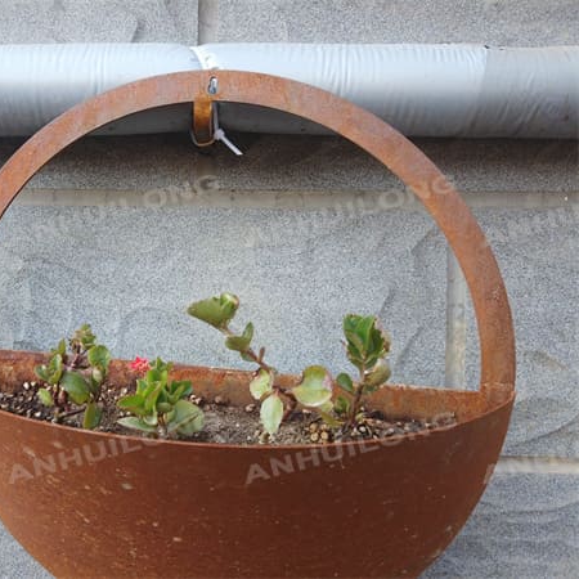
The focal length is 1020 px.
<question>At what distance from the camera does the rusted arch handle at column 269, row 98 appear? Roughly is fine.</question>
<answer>Roughly 33 in.</answer>
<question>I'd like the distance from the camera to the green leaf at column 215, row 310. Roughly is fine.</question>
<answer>Roughly 30 in.</answer>
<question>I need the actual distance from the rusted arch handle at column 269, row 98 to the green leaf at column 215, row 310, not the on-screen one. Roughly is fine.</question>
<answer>Roughly 8 in.</answer>
